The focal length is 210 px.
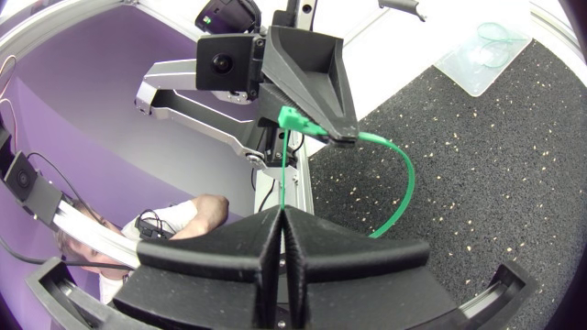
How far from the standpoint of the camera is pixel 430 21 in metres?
0.357

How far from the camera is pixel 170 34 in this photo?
1.683 metres

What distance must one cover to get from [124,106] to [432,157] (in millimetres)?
1706

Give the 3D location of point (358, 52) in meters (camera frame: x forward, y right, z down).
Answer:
(0.569, 0.230, -0.320)

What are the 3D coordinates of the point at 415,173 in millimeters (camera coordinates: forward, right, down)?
(265, 195, 28)

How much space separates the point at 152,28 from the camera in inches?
60.63

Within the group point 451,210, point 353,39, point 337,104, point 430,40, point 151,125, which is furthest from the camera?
point 151,125

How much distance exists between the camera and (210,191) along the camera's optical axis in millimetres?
1456

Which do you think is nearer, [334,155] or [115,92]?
[334,155]

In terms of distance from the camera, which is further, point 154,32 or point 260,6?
point 154,32

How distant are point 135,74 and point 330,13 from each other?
1.586 metres

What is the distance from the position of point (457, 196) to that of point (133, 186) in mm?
1489

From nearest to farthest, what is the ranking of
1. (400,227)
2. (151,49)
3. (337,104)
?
(337,104)
(400,227)
(151,49)

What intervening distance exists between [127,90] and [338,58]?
1724 millimetres

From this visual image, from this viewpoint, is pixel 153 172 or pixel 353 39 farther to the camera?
pixel 153 172

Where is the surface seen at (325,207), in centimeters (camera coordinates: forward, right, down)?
(38.2, 7.6, 10.1)

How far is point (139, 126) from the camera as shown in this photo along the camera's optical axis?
4.021 ft

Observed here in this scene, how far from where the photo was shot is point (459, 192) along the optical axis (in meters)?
0.196

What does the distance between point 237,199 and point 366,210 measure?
4.606 feet

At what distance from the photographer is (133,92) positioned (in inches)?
49.50

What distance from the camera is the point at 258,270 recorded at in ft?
0.120

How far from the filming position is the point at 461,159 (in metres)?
0.210

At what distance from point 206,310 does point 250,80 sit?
0.147 m
